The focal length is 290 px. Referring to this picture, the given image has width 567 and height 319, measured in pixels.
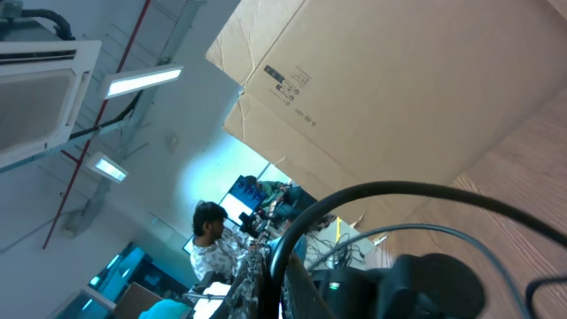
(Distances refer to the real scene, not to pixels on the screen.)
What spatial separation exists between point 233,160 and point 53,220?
261.4 centimetres

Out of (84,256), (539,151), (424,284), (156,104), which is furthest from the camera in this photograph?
(84,256)

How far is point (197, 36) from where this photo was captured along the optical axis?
298.1 cm

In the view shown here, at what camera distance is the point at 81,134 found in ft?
9.590

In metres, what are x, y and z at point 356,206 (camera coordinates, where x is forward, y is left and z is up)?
(0.936, -0.245, -0.157)

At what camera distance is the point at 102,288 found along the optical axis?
13.680 feet

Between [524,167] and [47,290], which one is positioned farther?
[47,290]

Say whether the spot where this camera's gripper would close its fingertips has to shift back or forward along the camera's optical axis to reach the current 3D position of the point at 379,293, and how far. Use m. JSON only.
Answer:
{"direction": "forward", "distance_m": 0.165}

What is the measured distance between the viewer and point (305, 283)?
0.068m

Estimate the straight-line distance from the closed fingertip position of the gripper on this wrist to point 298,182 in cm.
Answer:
83.6

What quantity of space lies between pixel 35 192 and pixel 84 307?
168.6 centimetres

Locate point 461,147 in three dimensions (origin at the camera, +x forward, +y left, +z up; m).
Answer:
(0.834, -0.525, 0.030)

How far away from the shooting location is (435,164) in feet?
2.814

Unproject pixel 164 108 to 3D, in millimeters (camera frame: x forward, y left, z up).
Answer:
(3441, 1402, 590)

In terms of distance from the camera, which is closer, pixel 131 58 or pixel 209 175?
pixel 131 58

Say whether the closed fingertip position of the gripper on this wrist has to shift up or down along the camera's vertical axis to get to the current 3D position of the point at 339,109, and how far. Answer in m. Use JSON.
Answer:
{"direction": "up", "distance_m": 0.176}

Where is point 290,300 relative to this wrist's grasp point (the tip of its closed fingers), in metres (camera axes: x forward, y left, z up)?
(-0.032, -0.002, 0.004)

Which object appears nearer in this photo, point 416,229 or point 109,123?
point 416,229

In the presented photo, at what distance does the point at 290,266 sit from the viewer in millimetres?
78

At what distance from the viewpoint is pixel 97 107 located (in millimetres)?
2949

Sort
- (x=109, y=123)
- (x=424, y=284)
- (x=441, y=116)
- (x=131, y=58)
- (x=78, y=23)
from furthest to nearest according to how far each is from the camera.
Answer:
1. (x=109, y=123)
2. (x=131, y=58)
3. (x=78, y=23)
4. (x=441, y=116)
5. (x=424, y=284)

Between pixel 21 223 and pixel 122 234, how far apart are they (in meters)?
1.118

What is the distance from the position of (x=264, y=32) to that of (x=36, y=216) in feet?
13.821

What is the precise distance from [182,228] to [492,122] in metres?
3.873

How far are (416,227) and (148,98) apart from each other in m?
3.322

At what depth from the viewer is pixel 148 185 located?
12.543 feet

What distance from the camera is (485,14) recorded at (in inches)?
28.10
